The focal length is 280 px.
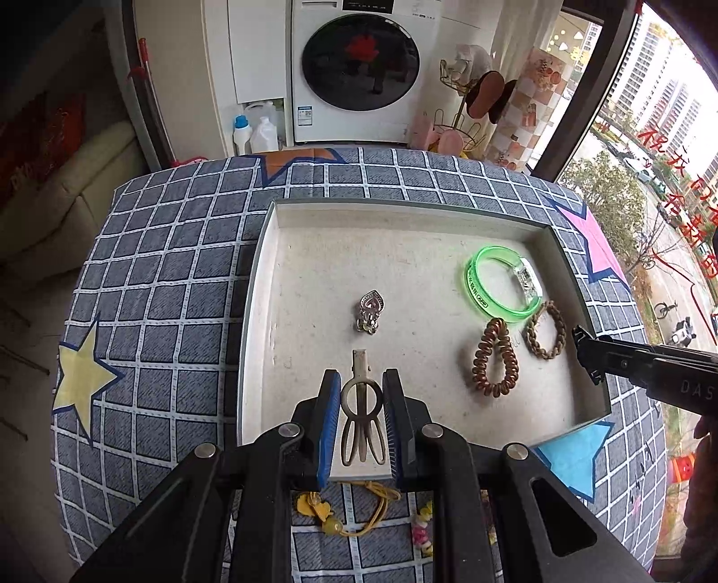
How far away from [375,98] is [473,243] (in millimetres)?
1125

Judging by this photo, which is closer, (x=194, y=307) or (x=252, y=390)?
(x=252, y=390)

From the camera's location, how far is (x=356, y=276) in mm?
227

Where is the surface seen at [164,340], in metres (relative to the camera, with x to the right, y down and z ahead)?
(-0.165, 0.028, 0.187)

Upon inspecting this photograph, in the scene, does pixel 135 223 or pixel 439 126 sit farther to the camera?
pixel 439 126

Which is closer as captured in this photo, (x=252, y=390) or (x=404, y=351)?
(x=252, y=390)

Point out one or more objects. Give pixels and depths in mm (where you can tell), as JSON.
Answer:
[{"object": "yellow cord charm", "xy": [350, 506]}, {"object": "shallow tray", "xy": [258, 269], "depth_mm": 193}, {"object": "beaded bracelet", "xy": [422, 524]}, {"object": "green bangle", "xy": [502, 287]}, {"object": "beige hair clip", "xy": [361, 403]}, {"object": "silver pendant", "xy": [370, 310], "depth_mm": 205}]

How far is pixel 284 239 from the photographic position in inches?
9.43

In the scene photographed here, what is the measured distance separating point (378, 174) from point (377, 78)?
100.6 cm

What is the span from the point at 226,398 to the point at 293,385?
0.170 feet

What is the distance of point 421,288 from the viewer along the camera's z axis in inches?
8.92

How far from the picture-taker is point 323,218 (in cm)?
24.0

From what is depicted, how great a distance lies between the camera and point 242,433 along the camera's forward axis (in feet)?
0.447

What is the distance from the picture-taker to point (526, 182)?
336mm

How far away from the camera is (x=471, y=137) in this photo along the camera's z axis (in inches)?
44.20

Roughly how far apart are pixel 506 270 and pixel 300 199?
0.206m

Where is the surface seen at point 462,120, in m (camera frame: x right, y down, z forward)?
(0.490, -0.907, 1.065)

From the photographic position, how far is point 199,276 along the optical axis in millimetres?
217
